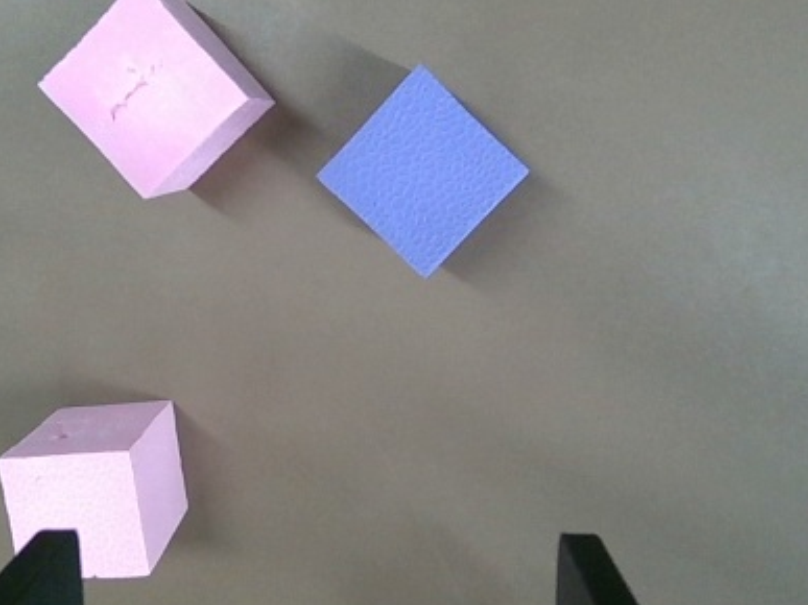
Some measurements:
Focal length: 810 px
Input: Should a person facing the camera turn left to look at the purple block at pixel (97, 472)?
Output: No
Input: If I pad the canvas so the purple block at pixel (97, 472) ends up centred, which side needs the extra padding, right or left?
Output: Left
